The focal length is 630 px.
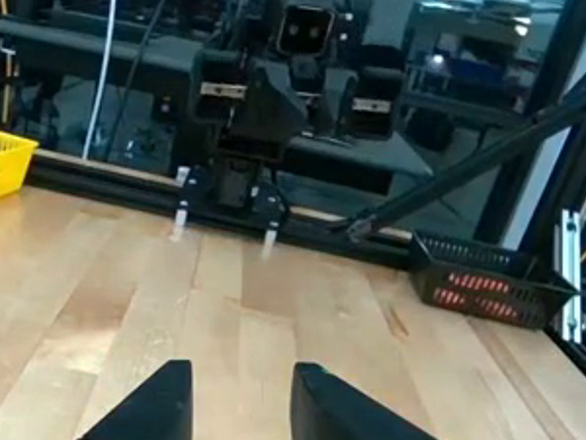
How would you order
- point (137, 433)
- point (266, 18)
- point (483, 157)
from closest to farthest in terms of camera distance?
point (137, 433), point (266, 18), point (483, 157)

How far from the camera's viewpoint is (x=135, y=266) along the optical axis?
0.582 metres

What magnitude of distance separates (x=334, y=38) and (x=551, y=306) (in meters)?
0.353

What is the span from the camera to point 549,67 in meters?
3.830

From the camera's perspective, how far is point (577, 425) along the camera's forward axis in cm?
52.6

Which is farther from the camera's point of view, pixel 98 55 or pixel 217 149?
pixel 98 55

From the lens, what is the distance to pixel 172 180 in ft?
2.701

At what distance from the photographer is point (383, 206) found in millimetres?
772

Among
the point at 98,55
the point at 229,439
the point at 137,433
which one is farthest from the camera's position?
the point at 98,55

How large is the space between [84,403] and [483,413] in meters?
0.304

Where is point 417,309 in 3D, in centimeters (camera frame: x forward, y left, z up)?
(67.5, -12.3, -9.3)

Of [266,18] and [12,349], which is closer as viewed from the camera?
[12,349]

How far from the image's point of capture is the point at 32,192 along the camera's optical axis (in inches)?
27.48

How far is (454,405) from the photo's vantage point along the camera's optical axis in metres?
0.498

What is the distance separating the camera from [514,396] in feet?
1.783

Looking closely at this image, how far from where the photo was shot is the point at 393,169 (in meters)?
1.121

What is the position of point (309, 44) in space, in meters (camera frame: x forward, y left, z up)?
(0.584, -0.011, 0.154)

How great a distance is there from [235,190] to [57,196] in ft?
0.685

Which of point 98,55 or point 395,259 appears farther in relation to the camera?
point 98,55

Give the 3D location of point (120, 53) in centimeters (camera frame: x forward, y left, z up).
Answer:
(105.3, 29.2, 27.8)

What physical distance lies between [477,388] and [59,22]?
100.2cm

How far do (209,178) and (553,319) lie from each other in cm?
40.7

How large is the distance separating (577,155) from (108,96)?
716 millimetres
